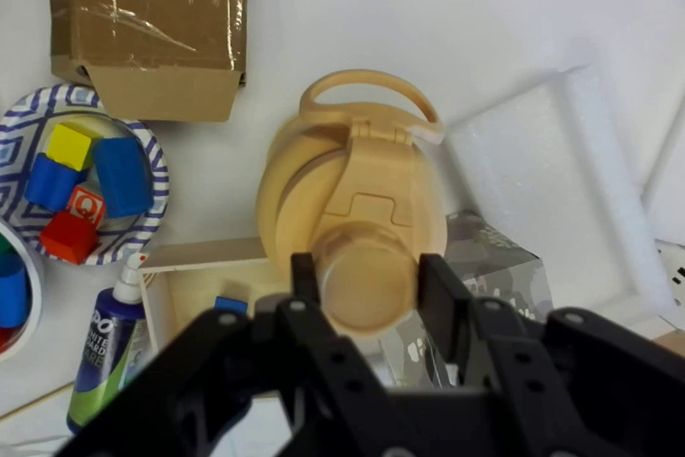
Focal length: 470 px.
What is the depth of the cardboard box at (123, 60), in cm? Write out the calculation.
Actual span ~ 14.3 cm
Edges: (52, 60), (245, 60)
Span in pixels = 245 - 52 = 193 px
Distance from the camera = focal length * actual span / span in pixels = 470 * 14.3 / 193 = 34.8 cm
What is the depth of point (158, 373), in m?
0.099
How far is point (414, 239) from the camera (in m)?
0.179
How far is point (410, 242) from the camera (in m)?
0.178
